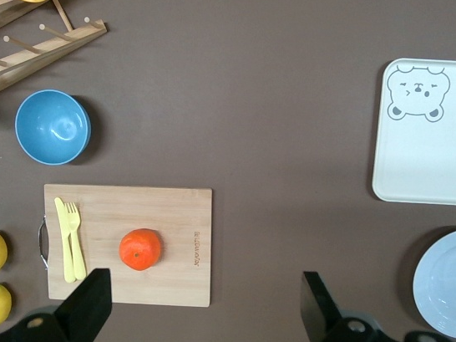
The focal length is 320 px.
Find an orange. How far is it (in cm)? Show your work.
Pixel: (139, 247)
Endpoints: (121, 258), (160, 239)
Size in pixels = √((160 − 121)² + (258 − 239)²) = 43 px
Real size ≈ 7.6 cm
Distance from the camera = focal length × real size / size in pixels = 320 × 7.6 / 43 = 56.6 cm
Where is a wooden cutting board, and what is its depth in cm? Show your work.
Pixel: (112, 211)
Endpoints: (48, 242), (210, 248)
Size in pixels = √((210 − 48)² + (248 − 242)²) = 162 px
Real size ≈ 32.5 cm
Distance from the camera = focal length × real size / size in pixels = 320 × 32.5 / 162 = 64.2 cm
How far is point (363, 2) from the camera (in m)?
0.587
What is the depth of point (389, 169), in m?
0.612
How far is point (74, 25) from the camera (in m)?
0.606
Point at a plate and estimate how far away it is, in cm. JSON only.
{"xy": [453, 271], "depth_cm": 62.3}
